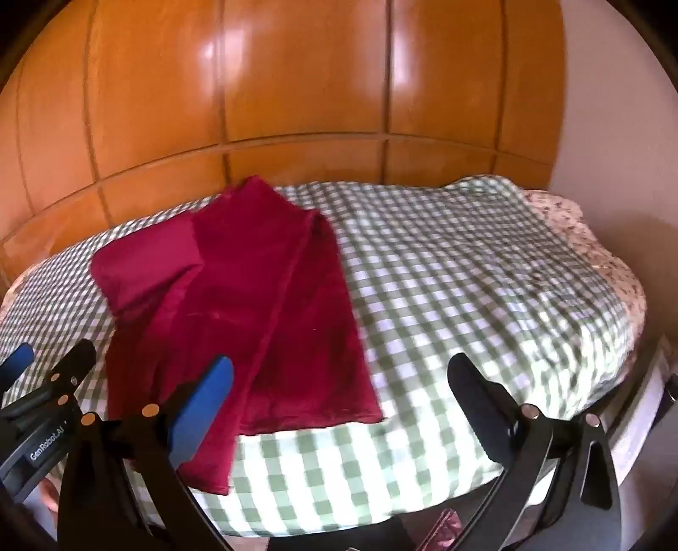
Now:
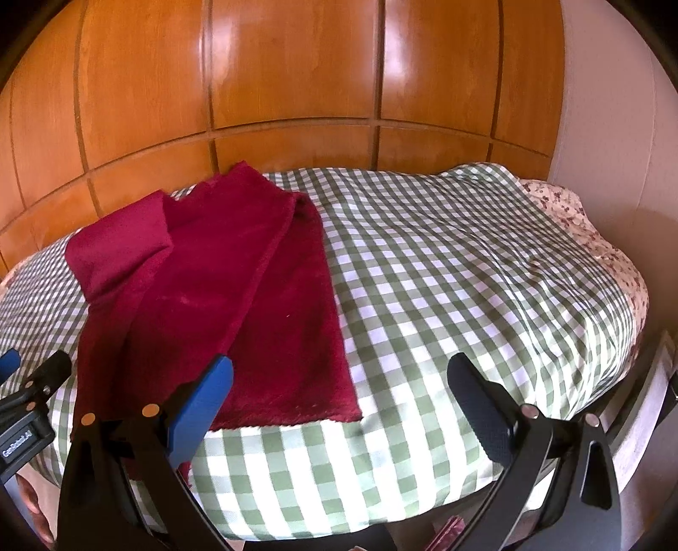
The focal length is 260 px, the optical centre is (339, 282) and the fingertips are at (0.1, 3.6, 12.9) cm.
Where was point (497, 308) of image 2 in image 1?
[500, 319]
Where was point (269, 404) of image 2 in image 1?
[303, 410]
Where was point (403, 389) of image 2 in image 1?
[419, 393]
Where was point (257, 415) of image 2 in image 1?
[293, 420]
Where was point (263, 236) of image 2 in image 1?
[284, 253]
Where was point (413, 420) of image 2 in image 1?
[428, 420]
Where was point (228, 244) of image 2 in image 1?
[249, 259]
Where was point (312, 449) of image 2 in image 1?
[341, 448]
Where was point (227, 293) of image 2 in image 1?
[256, 310]
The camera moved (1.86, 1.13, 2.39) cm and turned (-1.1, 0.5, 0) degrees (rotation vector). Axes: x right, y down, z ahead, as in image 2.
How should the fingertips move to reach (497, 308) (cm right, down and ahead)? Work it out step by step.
In image 1: (500, 319)
Lens distortion: too large to triangulate
Estimated depth ≈ 23.7 cm
Right of the camera ≈ 16.7 cm
Down from the camera ≈ 2.7 cm
Offset = (right, down, depth) - fingertips = (16.7, 2.7, 23.7) - (0.1, 3.6, 12.9) = (16.6, -0.9, 10.8) cm
Between the fingers? no
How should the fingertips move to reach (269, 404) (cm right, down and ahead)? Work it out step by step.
In image 1: (303, 410)
Lens distortion: too large to triangulate
Estimated depth ≈ 17.5 cm
Right of the camera ≈ -5.3 cm
Down from the camera ≈ 9.2 cm
Offset = (right, down, depth) - fingertips = (-5.3, 9.2, 17.5) - (0.1, 3.6, 12.9) = (-5.4, 5.6, 4.6) cm
Between the fingers? no
